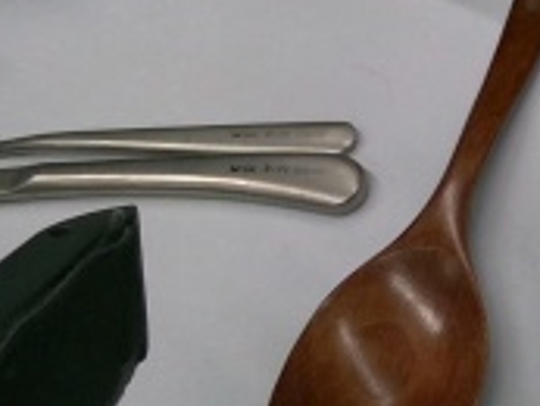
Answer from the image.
Is point (45, 29) at a shallower depth than the wooden spoon @ (404, 326)?
Answer: No.
Could you estimate how far point (460, 1) is from the camera?
Answer: Approx. 8.6 inches.
Using depth, how far is point (45, 29) from the wooden spoon @ (404, 326)?
Answer: Approx. 8.4 inches.
What is the distance between the camera and point (291, 35)?
Answer: Approx. 9.3 inches.
Need to know the nearer one: point (323, 32) or point (266, 229).
Answer: Point (266, 229).
From where this photo was taken, how far away is point (376, 104)?
Answer: Approx. 8.0 inches.
Quick one: depth of point (385, 85)?
Answer: Approx. 8.1 inches.
